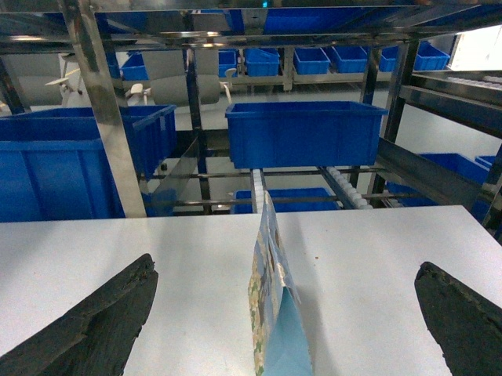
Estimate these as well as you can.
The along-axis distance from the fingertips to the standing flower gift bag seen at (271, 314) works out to 11 centimeters.
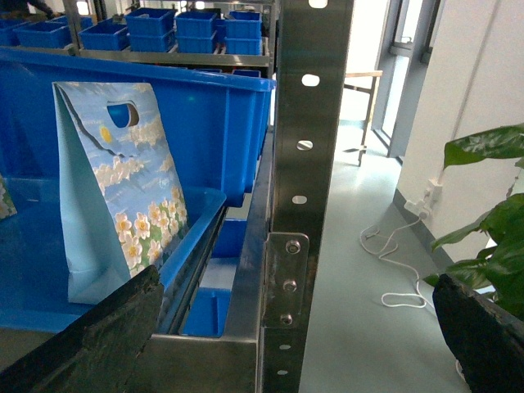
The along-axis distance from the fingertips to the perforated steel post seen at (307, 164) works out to 16 centimeters.
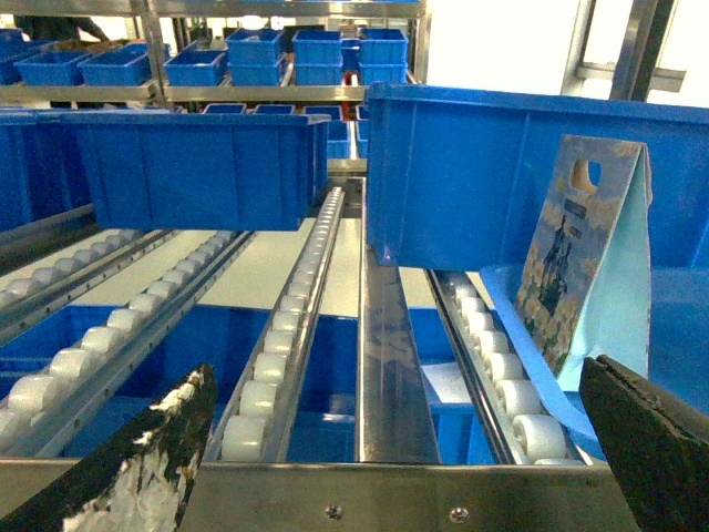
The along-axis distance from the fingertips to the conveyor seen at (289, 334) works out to 22 centimeters.
